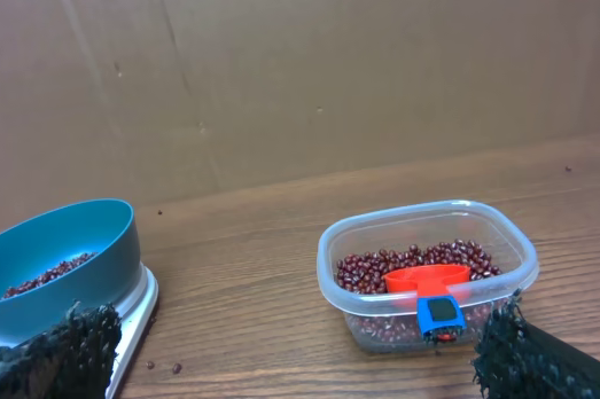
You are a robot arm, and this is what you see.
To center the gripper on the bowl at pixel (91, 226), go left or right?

Left.

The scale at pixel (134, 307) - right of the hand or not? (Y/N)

N.

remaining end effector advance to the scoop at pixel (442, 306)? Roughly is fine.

9 cm.

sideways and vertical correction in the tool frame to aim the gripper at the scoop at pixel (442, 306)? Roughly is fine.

8 cm right, 7 cm down.

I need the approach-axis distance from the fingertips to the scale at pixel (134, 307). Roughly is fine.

21 cm.

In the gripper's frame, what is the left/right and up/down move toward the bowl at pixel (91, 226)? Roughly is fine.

25 cm left, 15 cm down.

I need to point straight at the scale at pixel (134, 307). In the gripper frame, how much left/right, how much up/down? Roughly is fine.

17 cm left, 19 cm down.

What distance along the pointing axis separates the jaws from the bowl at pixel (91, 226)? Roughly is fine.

30 cm.

